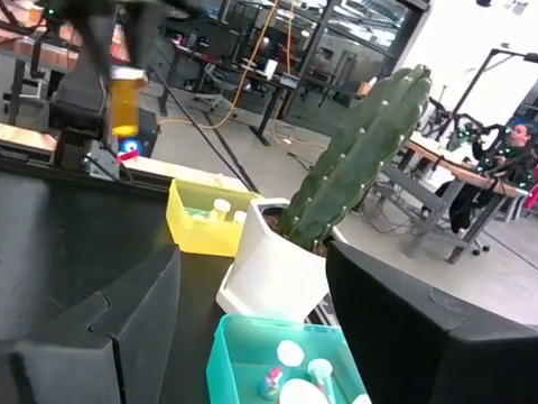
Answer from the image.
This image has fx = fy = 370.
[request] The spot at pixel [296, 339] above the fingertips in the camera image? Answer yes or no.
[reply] no
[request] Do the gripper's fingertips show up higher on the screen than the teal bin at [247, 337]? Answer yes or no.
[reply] yes
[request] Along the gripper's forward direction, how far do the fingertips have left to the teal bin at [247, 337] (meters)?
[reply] 0.217 m
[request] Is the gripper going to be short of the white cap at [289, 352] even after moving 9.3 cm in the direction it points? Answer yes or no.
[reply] yes
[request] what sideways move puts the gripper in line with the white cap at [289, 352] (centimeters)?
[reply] right by 5.2 cm
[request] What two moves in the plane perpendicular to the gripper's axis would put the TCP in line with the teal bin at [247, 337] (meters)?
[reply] right by 0.011 m; down by 0.218 m
